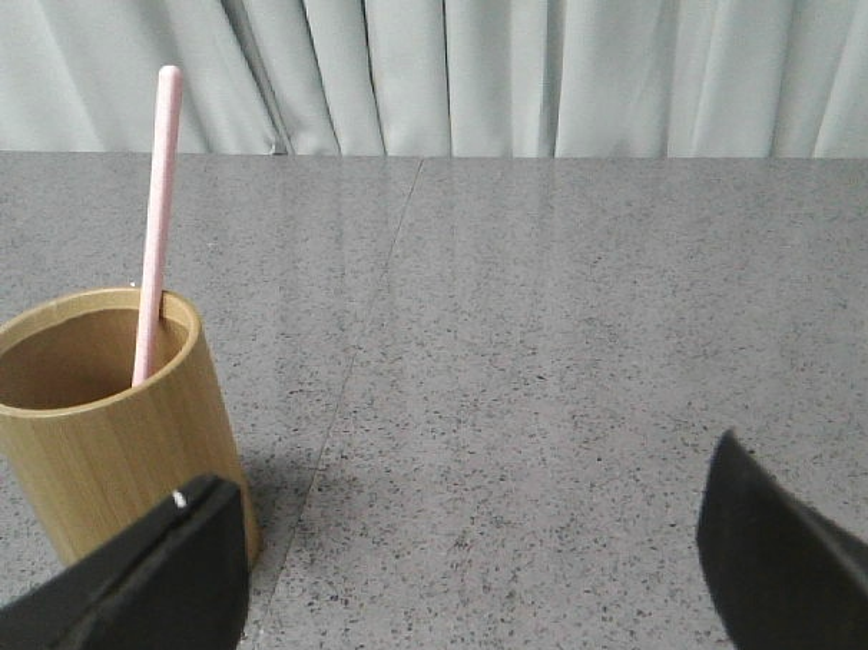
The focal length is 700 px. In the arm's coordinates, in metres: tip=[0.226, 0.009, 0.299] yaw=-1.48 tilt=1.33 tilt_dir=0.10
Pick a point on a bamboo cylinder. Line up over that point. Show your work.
Bamboo cylinder: pixel (108, 417)
Spot straight below the gripper: below the image
Offset right in the image ≈ -0.126 m
Offset up in the image ≈ 0.105 m
Image right, in the arm's axes = (cos(yaw), sin(yaw)) = (cos(-1.48), sin(-1.48)) = (0.091, -0.996)
Image up, in the arm's axes = (-sin(yaw), cos(yaw)) = (0.996, 0.091)
Move = offset right * image right + offset up * image up = -0.126 * (0.091, -0.996) + 0.105 * (0.996, 0.091) = (0.093, 0.135) m
New position = tip + move = (0.226, 0.009) + (0.093, 0.135) = (0.319, 0.144) m
Length of the move = sqrt(0.093^2 + 0.135^2) = 0.164 m
Lined up before the move (within 0.02 m)? 0.164 >= 0.02, so no
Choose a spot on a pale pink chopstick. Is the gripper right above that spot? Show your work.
Pale pink chopstick: pixel (153, 215)
Spot straight below the gripper: below the image
Offset right in the image ≈ -0.123 m
Offset up in the image ≈ 0.176 m
Image right, in the arm's axes = (cos(yaw), sin(yaw)) = (cos(-1.48), sin(-1.48)) = (0.091, -0.996)
Image up, in the arm's axes = (-sin(yaw), cos(yaw)) = (0.996, 0.091)
Move = offset right * image right + offset up * image up = -0.123 * (0.091, -0.996) + 0.176 * (0.996, 0.091) = (0.164, 0.139) m
New position = tip + move = (0.226, 0.009) + (0.164, 0.139) = (0.390, 0.148) m
Length of the move = sqrt(0.164^2 + 0.139^2) = 0.215 m
Lined up (within 0.02 m)? 0.215 >= 0.02, so no
